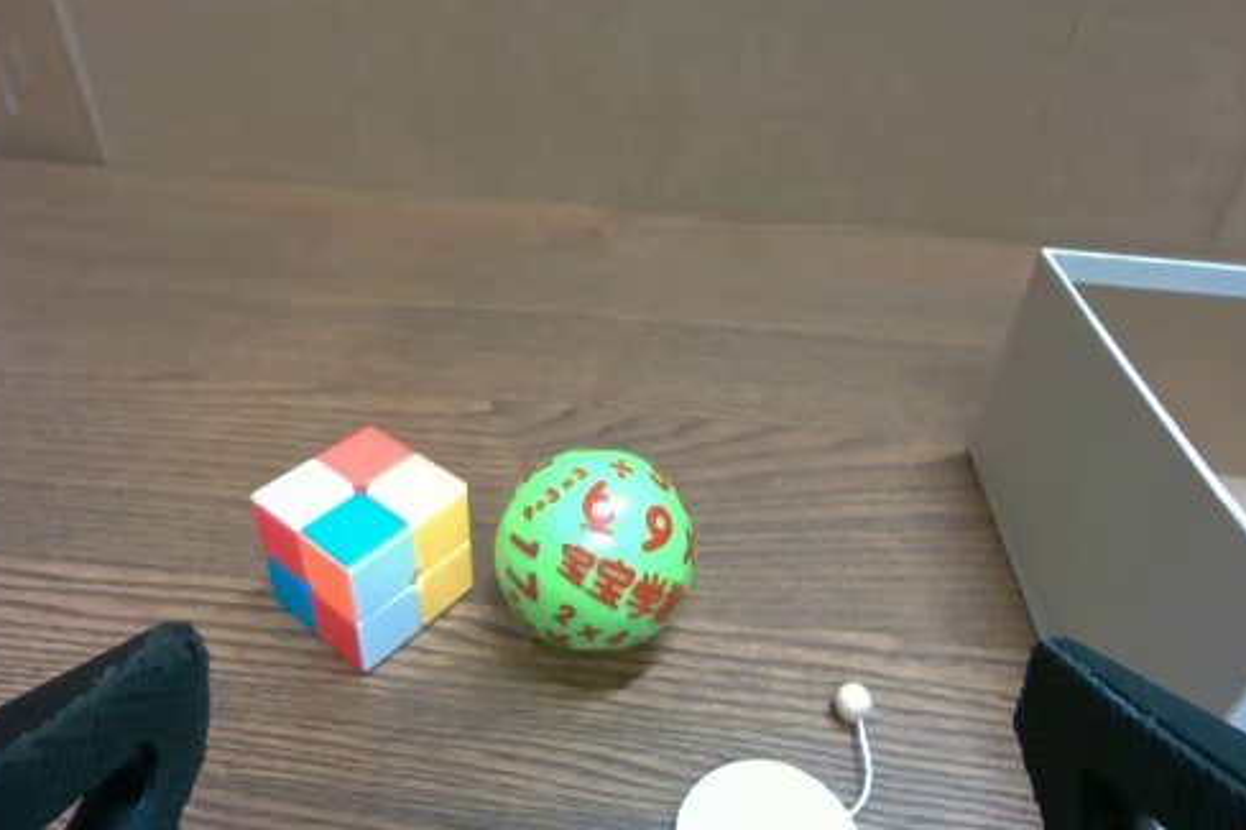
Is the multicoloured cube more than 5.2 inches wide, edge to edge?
No.

